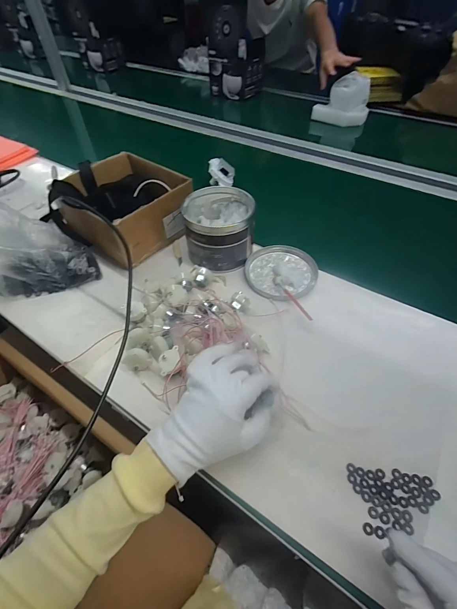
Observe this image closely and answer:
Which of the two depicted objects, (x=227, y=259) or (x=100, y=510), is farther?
(x=227, y=259)

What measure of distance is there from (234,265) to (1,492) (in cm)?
53.4

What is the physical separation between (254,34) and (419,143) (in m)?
0.93

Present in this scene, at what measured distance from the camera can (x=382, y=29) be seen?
97.7 centimetres

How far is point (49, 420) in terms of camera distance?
0.54m

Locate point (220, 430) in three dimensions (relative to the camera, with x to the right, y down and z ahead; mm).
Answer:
(-8, 128, 294)

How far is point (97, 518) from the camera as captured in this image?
0.26 meters

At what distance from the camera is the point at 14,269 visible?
1.590 feet

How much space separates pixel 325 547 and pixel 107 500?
0.726 ft

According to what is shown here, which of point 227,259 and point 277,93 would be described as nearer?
point 227,259

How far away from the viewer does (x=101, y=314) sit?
47.9 cm

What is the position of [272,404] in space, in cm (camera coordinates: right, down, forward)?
(5.3, 12.0, 34.7)

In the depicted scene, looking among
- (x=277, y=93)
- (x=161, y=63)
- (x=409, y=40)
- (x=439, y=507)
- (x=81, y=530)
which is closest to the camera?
(x=81, y=530)

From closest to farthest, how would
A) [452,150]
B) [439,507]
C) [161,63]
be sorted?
1. [439,507]
2. [452,150]
3. [161,63]

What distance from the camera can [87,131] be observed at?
1.36 meters

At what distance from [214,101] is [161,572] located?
1425mm

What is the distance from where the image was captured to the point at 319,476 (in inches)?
12.93

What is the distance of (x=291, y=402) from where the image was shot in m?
0.37

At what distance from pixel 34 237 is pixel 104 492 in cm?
43.5

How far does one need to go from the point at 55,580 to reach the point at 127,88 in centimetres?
187.8

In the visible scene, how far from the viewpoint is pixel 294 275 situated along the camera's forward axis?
51.8 centimetres

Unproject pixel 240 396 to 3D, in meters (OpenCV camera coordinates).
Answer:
(0.013, 0.099, 0.311)

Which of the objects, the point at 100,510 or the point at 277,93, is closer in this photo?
the point at 100,510
